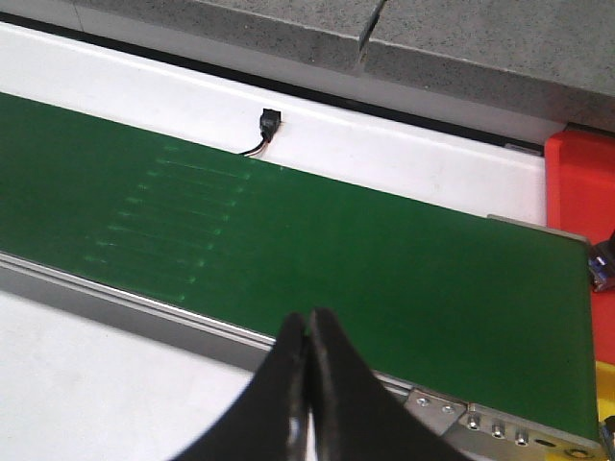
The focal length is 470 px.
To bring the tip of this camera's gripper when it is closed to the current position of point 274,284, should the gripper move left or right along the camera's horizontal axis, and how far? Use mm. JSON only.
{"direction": "left", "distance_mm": 24}

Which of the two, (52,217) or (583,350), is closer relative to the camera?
(583,350)

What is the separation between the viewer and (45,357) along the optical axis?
361mm

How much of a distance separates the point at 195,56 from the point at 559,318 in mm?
479

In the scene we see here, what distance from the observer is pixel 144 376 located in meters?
0.36

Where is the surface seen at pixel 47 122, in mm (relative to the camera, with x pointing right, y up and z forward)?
(-225, 85, 418)

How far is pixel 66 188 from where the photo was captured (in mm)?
373

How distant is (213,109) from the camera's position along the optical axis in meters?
0.54

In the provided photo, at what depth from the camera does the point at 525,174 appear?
50.1cm

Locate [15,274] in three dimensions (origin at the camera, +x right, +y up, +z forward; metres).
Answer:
(-0.214, -0.041, 0.354)

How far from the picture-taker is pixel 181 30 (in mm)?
540

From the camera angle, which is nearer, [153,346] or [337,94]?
[153,346]

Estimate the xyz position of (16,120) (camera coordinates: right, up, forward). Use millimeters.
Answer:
(-252, 87, 418)

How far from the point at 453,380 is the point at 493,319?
5.5 cm

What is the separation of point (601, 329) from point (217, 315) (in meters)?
0.31

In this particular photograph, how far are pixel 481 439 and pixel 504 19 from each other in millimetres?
420

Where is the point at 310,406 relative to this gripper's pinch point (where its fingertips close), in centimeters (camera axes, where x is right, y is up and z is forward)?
(-0.2, -0.4, -2.6)

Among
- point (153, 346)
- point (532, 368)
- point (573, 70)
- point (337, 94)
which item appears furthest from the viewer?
point (337, 94)

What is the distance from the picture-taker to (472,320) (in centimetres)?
31.9

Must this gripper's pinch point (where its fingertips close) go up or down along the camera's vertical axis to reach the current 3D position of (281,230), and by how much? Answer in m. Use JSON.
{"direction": "up", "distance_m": 0.023}

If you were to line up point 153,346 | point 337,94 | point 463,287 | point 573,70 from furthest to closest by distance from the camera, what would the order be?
point 337,94 > point 573,70 > point 153,346 > point 463,287

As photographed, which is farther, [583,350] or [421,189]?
[421,189]

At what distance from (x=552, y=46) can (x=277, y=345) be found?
507 millimetres

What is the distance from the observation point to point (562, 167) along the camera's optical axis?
50.5 cm

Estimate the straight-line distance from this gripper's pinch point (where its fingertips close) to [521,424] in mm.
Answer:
222

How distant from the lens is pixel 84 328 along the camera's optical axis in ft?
1.24

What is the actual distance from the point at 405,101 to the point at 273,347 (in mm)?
481
